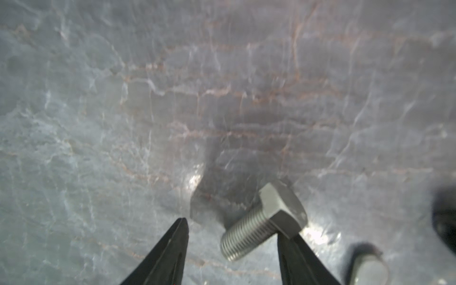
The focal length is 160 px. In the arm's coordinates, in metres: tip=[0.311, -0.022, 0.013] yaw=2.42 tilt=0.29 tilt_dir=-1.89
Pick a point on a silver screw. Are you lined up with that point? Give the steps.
Silver screw: at (244, 239)
Going straight down, the gripper lands at: (229, 229)
Error right in the picture ~ 0.009 m
Error up in the picture ~ 0.002 m
Picture right, in the arm's axes = (cos(yaw), sin(yaw)) = (cos(2.42), sin(2.42)) = (-0.751, 0.661)
Picture up, in the arm's axes = (-sin(yaw), cos(yaw)) = (-0.661, -0.751)
Move = error right * picture right + error up * picture up = 0.009 * (-0.751, 0.661) + 0.002 * (-0.661, -0.751) = (-0.008, 0.004) m
New position = tip + move = (0.311, -0.022) + (-0.008, 0.004) = (0.303, -0.018) m
Length of the move = sqrt((-0.008)**2 + 0.004**2) = 0.009 m
Lined up (within 0.02 m)? 0.009 < 0.02, so yes
